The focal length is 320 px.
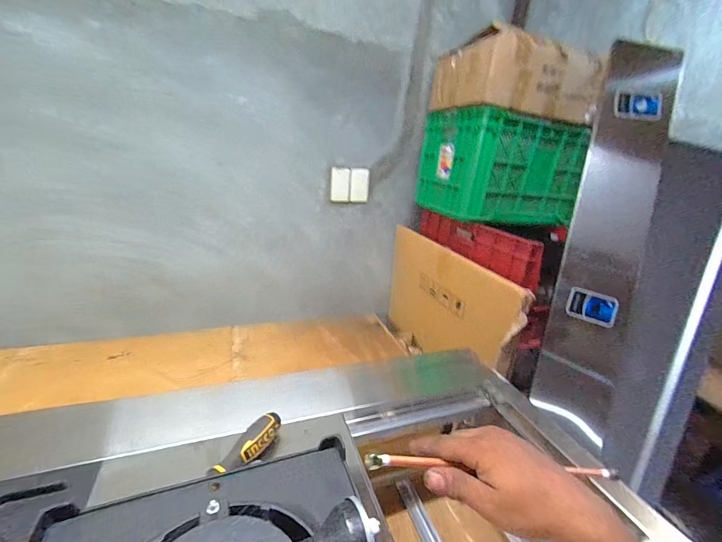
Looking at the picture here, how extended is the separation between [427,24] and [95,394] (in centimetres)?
146.5

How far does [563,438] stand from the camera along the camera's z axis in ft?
1.671

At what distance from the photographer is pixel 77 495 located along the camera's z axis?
1.177ft

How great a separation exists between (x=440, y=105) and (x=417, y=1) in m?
0.323

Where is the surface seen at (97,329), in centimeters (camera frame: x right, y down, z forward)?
(-90.2, 20.1, 110.9)

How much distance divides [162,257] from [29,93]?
0.507 m

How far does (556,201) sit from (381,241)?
24.56 inches

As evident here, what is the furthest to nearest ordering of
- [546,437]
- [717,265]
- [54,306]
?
[54,306] > [717,265] > [546,437]

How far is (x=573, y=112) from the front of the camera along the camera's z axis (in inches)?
38.64

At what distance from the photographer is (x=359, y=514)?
0.253 metres

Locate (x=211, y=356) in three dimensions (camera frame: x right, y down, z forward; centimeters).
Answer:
(-47.5, 27.1, 103.0)

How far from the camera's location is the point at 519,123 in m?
0.879

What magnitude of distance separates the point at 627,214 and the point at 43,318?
1.841 m

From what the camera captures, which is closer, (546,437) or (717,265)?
(546,437)

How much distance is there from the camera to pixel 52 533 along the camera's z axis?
298 millimetres

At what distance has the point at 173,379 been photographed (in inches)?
36.34

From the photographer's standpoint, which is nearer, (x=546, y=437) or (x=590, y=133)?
(x=546, y=437)

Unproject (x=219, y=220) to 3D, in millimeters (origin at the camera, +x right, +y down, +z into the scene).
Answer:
(-465, -165, 1063)

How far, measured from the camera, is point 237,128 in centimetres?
97.6

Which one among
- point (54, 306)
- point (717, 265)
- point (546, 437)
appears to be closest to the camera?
point (546, 437)

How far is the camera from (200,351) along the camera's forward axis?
1.042 meters

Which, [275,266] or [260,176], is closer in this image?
[260,176]

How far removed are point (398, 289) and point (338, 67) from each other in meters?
0.798
